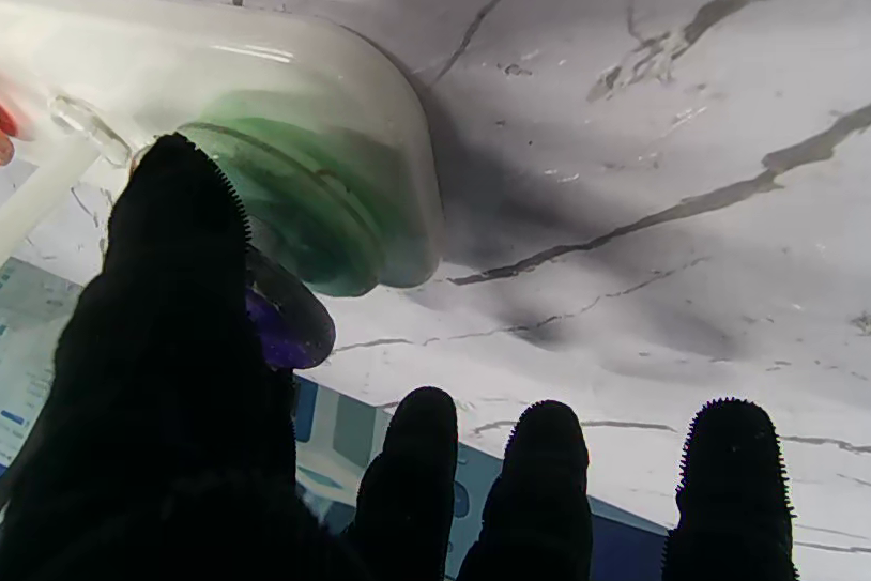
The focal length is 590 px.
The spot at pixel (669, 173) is 0.000 m above the table.
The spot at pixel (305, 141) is 0.016 m above the table.
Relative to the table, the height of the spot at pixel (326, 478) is 0.032 m.
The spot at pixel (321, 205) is 0.024 m above the table.
